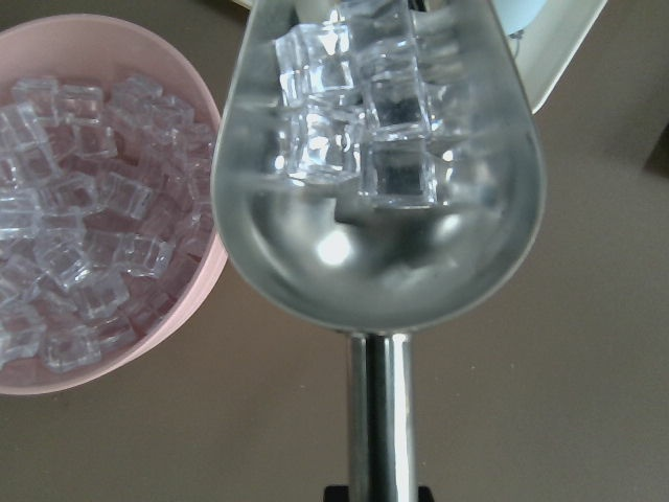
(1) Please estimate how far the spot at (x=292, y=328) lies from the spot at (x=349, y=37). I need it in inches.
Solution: 8in
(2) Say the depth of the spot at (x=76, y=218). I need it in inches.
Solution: 12in
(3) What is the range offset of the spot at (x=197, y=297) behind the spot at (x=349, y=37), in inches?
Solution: 4in
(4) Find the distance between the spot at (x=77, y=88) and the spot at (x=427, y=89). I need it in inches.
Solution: 9in
